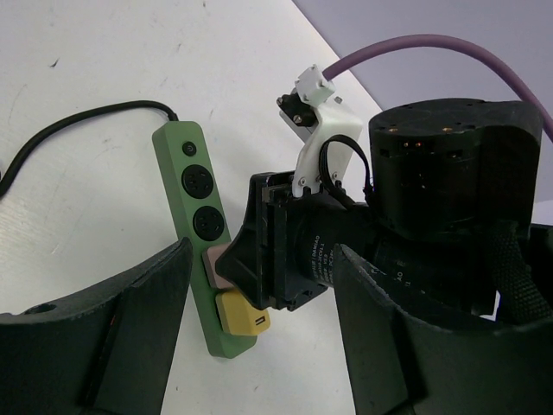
<question>depth of the surface at column 476, row 104 relative to the surface at column 113, row 324, how much more
A. 0.070 metres
B. 0.142 metres</question>
<answer>A.</answer>
<question>depth of the surface at column 282, row 358 relative to the surface at column 116, row 101, how much more
A. 0.119 metres
B. 0.075 metres</question>
<answer>B.</answer>
<question>depth of the surface at column 238, row 96 relative to the surface at column 28, row 108, how much more
A. 0.089 metres
B. 0.167 metres</question>
<answer>B.</answer>
<question>What's the distance to the surface at column 187, row 309 from the camera position?
A. 0.160 metres
B. 0.343 metres
C. 0.737 metres
D. 1.580 metres</question>
<answer>B.</answer>
<question>Find the distance between the surface at column 116, row 101 and the surface at column 476, row 104.
A. 0.746 metres
B. 0.488 metres
C. 0.320 metres</question>
<answer>C.</answer>
<question>Tell me how far it is between the surface at column 28, row 108 and the surface at column 238, row 96.
A. 0.241 metres
B. 0.402 metres</question>
<answer>A.</answer>
<question>how far is it the surface at column 282, row 358 to the surface at column 113, row 324
A. 0.619 metres
B. 0.372 metres
C. 0.223 metres</question>
<answer>B.</answer>
